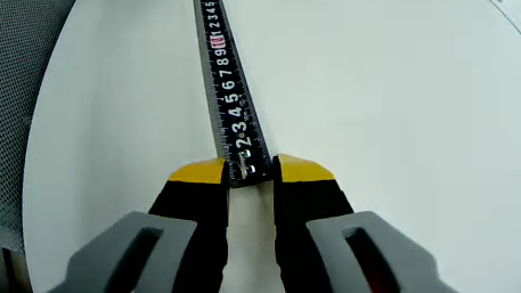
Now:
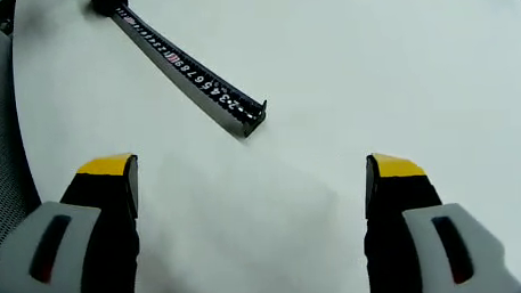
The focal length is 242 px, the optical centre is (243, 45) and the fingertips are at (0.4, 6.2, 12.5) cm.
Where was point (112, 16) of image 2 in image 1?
out of view
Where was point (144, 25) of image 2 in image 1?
out of view
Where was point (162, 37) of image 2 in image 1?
[224, 10]
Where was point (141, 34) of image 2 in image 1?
out of view
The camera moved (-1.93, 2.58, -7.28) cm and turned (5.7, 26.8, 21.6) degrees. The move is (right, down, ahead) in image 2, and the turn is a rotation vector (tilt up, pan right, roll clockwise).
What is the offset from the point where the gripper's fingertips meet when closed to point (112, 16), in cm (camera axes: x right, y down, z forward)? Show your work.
Match in image 1: out of view, so can't triangulate
Estimated depth: about 29.1 cm
Right of the camera: about -17.8 cm
Down from the camera: about -3.9 cm
Offset = (right, down, depth) - fingertips = (-17.8, -3.9, 29.1) - (0.4, 6.2, 12.5) = (-18.2, -10.1, 16.6) cm
Would closing now pinch that exact spot? no
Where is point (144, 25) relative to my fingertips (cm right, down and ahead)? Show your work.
Match in image 1: out of view, so can't triangulate
Estimated depth: about 26.3 cm
Right of the camera: about -11.5 cm
Down from the camera: about -2.3 cm
Offset = (right, down, depth) - fingertips = (-11.5, -2.3, 26.3) - (0.4, 6.2, 12.5) = (-11.9, -8.5, 13.8) cm
Would closing now pinch that exact spot? no
